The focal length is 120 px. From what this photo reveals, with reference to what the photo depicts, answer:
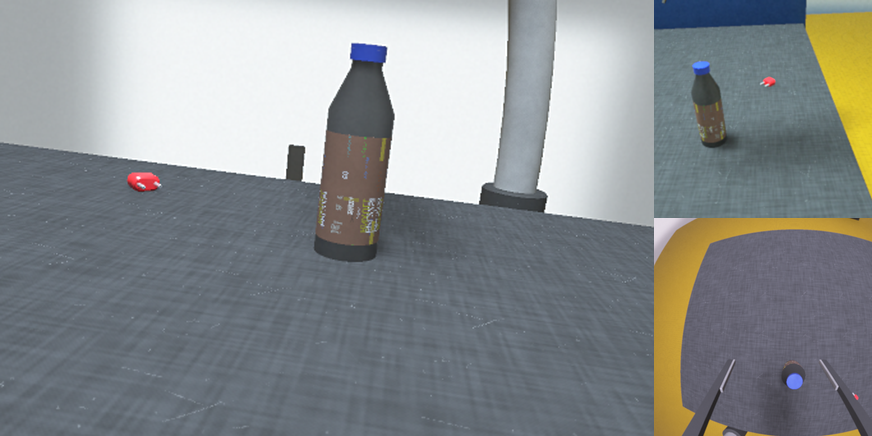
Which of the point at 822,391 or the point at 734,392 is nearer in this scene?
the point at 822,391

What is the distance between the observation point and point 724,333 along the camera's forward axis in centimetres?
45.0

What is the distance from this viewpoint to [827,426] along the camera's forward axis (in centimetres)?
29.5

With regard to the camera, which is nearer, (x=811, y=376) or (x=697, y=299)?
(x=811, y=376)

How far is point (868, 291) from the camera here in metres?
0.36

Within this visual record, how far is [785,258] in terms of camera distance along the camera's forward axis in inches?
18.25

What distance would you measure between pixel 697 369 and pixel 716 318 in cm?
23.6

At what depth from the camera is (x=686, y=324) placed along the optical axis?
0.50 metres

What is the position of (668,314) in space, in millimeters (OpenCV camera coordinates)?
(-1808, -232, 1804)

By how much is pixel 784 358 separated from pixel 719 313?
1.017 ft

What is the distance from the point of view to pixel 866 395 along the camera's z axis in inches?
11.24

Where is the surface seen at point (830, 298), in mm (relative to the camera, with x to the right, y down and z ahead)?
(252, -107, 391)

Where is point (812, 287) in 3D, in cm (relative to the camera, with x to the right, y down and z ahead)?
(18.6, -15.0, 41.4)

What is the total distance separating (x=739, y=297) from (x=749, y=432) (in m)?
1.63

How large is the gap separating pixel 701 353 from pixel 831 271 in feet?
2.11

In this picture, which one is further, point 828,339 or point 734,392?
point 734,392

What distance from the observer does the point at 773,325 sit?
1.364ft

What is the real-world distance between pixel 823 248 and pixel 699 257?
2.40 metres

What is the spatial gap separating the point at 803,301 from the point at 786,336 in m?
0.14

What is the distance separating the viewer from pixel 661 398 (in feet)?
4.97

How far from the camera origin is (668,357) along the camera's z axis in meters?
1.61
